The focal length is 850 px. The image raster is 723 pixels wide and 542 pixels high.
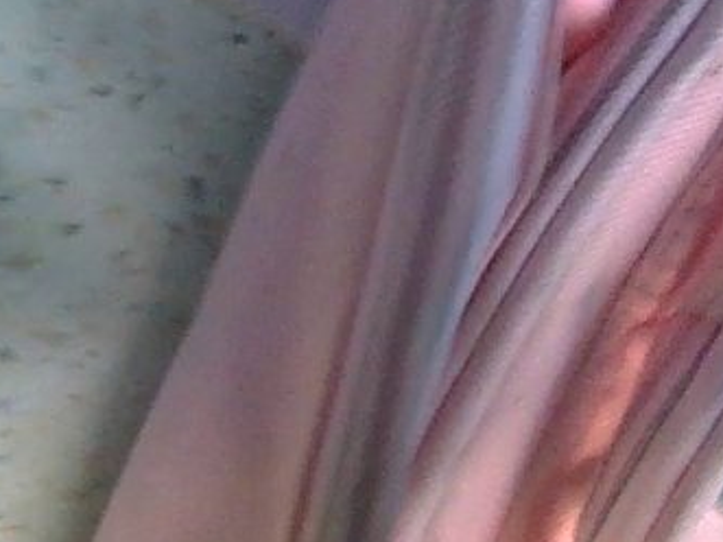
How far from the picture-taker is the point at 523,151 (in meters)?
0.099

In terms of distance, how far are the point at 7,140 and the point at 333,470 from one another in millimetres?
58

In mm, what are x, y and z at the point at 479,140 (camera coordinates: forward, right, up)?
(96, 13, 14)

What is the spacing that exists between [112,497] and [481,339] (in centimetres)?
6.4

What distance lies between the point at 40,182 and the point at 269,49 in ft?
0.129

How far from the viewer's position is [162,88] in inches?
4.52

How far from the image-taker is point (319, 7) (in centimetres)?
12.9

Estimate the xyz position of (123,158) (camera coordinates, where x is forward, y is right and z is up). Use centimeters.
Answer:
(11.4, -3.2, 1.5)

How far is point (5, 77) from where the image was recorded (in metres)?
0.099

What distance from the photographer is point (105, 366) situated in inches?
4.80

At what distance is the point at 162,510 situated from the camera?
12.8cm

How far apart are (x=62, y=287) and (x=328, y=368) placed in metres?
0.039

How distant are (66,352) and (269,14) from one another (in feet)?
0.185

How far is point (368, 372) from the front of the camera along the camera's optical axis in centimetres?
10.2

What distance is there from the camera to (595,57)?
10.4 centimetres

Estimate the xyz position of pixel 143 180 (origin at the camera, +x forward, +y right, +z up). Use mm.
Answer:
(117, -30, 13)

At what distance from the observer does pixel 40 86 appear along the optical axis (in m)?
0.103
